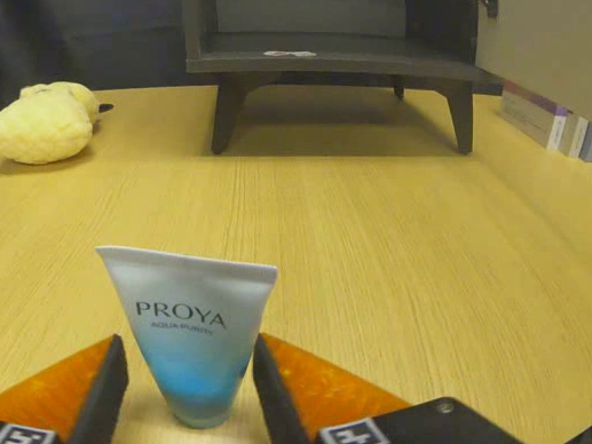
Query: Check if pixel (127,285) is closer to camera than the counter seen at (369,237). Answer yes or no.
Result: Yes
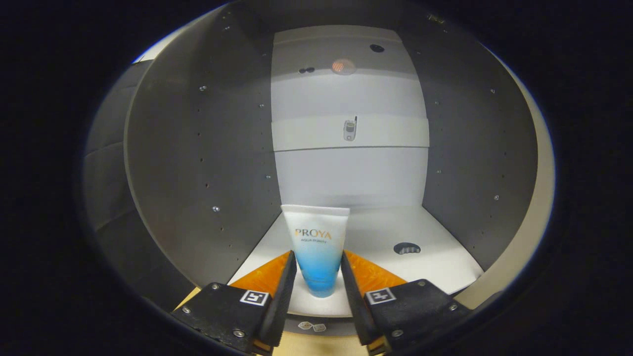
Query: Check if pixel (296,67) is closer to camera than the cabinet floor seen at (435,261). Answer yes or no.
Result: No
